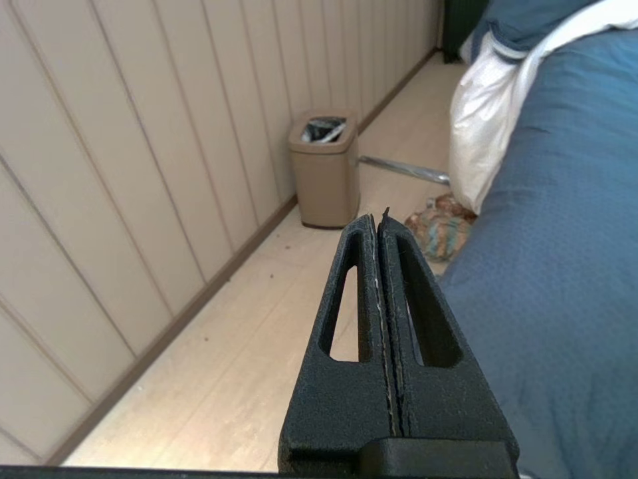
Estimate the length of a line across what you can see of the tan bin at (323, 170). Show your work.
Physical size ≈ 33.8 cm
Edge pixels: (322, 109), (325, 228)
Size in the image = √((325 - 322)² + (228 - 109)²) = 119 px
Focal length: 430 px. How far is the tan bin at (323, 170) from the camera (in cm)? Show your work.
Distance = focal length · physical size / size in the image = 430 · 33.8 / 119 = 122.1 cm
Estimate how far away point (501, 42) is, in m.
0.857
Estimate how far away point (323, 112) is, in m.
1.235
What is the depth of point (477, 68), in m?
0.915
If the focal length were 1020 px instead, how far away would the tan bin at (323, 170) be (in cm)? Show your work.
Distance = focal length · physical size / size in the image = 1020 · 33.8 / 119 = 289.7 cm
